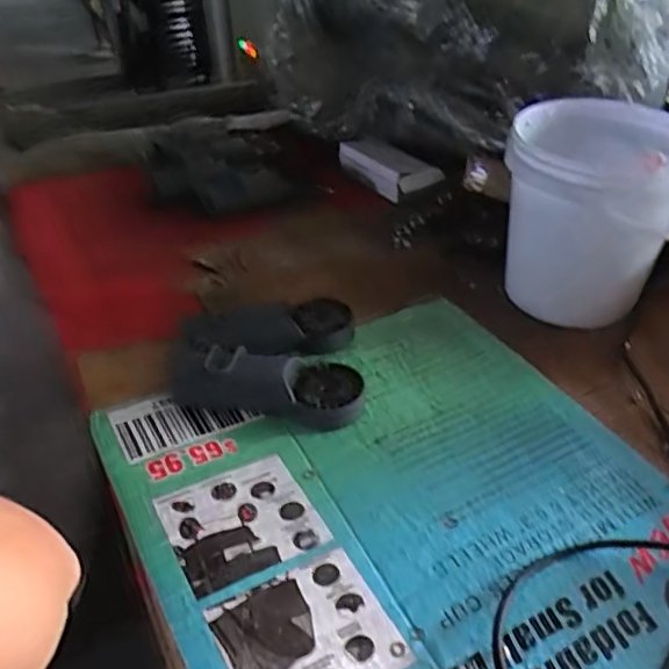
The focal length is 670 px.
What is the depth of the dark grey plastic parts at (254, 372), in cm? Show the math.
Opposite edges: (168, 380), (363, 380)
Physical size ≈ 18.0 cm
Size in the image = 363 − 168 = 195 px
Distance from the camera = focal length × physical size ÷ size in the image = 670 × 18.0 ÷ 195 = 61.8 cm
